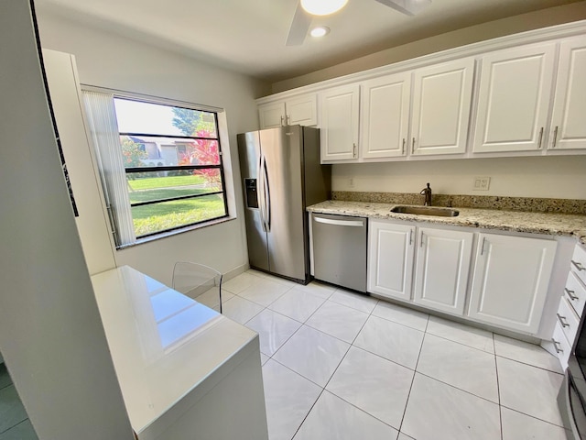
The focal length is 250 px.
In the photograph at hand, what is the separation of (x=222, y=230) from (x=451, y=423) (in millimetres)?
2555

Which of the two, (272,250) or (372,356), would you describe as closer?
(372,356)

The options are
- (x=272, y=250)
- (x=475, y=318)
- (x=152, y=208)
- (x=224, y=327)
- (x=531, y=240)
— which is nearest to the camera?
(x=224, y=327)

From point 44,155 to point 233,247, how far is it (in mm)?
2788

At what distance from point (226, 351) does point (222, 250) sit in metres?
2.21

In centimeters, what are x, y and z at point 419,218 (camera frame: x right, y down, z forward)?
(106, -1, 207)

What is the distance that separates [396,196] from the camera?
107 inches

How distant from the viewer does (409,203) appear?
2643 millimetres

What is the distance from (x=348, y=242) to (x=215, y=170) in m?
1.74

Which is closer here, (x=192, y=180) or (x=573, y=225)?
(x=573, y=225)

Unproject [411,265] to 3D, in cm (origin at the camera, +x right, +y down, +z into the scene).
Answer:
(106, 40, 220)

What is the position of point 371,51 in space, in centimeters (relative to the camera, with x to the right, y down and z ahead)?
(81, -173, 254)

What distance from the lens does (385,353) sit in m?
1.85

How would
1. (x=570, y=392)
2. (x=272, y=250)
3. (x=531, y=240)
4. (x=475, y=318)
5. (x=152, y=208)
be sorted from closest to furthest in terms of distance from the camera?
(x=570, y=392) < (x=531, y=240) < (x=475, y=318) < (x=152, y=208) < (x=272, y=250)

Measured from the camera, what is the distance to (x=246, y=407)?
912mm

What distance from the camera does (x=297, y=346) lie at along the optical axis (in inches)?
76.7

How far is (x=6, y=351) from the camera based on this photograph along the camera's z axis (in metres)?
0.37

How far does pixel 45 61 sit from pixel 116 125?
0.69 meters

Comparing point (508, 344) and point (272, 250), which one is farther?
point (272, 250)

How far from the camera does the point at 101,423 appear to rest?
0.51 m

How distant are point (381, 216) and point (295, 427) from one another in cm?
167

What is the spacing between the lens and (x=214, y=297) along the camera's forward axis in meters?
2.67

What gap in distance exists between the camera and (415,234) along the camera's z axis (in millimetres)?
2121
